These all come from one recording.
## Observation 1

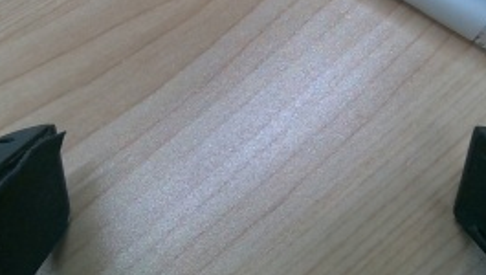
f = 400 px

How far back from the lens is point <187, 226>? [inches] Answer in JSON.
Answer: {"answer_in": 3.8}
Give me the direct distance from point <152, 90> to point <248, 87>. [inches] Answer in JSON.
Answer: {"answer_in": 1.0}
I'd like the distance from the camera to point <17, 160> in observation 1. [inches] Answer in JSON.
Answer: {"answer_in": 2.8}
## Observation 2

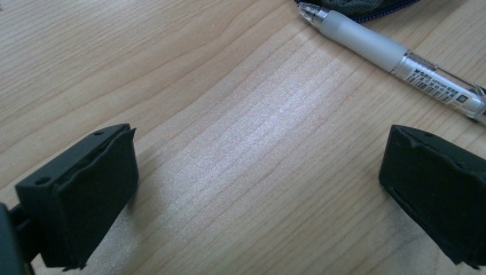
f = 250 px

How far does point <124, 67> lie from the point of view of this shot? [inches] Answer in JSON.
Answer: {"answer_in": 4.6}
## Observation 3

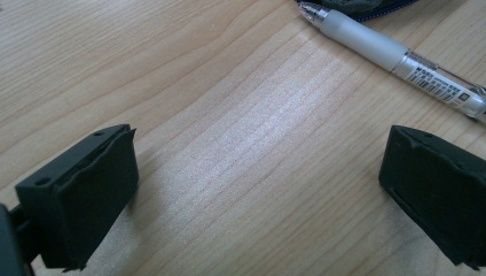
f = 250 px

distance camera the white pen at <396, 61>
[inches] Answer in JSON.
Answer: {"answer_in": 4.4}
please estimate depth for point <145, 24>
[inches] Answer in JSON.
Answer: {"answer_in": 5.0}
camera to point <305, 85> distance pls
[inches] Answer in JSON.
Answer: {"answer_in": 4.5}
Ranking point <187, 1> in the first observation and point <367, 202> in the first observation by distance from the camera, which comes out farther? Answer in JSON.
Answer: {"answer": "point <187, 1> in the first observation"}
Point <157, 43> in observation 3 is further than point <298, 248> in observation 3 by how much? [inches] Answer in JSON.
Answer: {"answer_in": 1.3}
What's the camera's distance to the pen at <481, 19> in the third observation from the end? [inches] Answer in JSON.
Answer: {"answer_in": 4.4}
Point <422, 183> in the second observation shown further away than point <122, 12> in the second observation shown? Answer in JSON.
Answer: {"answer": false}
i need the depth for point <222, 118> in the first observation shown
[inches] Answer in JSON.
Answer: {"answer_in": 4.2}
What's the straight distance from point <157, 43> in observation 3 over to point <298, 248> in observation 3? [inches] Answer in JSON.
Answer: {"answer_in": 4.4}
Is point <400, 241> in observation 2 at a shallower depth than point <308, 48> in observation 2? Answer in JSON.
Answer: {"answer": true}
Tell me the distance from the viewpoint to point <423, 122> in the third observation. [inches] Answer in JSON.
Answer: {"answer_in": 4.3}
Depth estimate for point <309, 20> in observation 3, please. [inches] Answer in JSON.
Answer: {"answer_in": 5.1}
